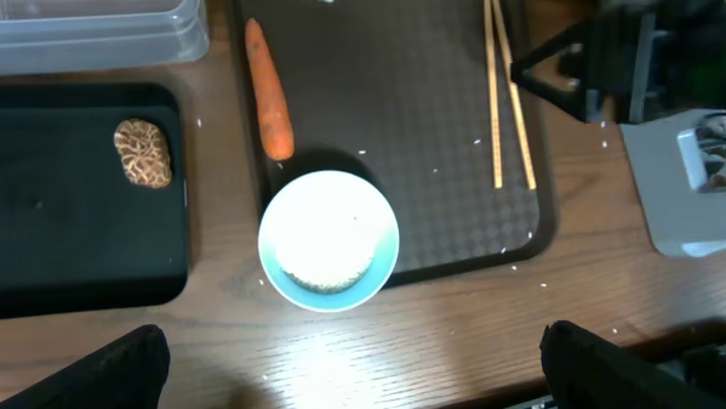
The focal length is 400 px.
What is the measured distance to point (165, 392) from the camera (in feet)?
1.16

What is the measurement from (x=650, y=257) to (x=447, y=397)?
279mm

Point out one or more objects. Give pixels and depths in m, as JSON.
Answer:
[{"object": "black tray", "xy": [38, 242], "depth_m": 0.338}, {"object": "orange carrot", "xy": [269, 107], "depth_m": 0.352}, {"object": "white bowl", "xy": [330, 242], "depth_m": 0.372}]

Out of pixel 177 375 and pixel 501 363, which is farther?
pixel 501 363

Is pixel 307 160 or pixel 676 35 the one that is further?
pixel 307 160

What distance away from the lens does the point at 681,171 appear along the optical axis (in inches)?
15.56

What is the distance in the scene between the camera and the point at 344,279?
0.37 meters

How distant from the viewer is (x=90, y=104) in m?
0.35

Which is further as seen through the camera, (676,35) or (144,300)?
(144,300)

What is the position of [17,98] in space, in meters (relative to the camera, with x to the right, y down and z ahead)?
(-0.304, -0.093, 0.337)

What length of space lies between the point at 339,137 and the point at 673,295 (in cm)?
41.7

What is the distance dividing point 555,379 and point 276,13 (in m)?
0.39

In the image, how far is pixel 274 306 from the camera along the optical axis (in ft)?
1.22

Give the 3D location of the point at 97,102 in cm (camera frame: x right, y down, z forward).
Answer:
(-24.1, -9.2, 34.9)

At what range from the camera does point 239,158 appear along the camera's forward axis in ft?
1.22

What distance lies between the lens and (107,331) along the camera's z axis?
0.35m

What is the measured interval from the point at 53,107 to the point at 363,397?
393mm

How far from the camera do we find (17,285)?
13.16 inches
